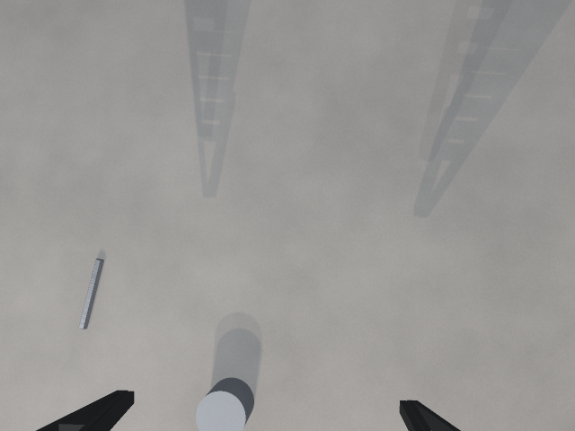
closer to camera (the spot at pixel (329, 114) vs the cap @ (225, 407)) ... the cap @ (225, 407)
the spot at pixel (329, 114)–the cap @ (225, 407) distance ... 140 mm
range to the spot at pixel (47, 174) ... 229 mm
